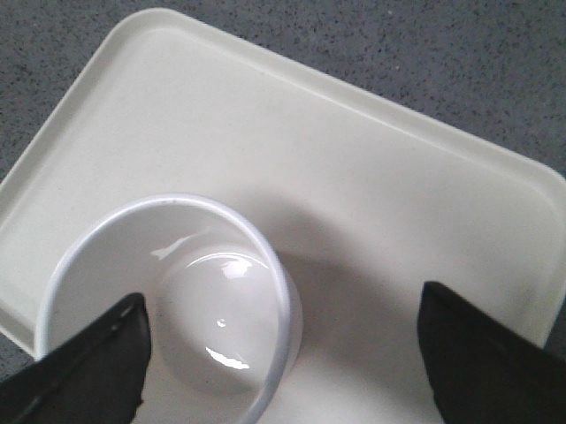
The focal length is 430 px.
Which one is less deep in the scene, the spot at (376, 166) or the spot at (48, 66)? spot at (376, 166)
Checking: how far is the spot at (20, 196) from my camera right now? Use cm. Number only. 27.7
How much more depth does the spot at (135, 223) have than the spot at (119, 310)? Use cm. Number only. 7.7
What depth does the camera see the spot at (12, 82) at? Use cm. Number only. 30.7
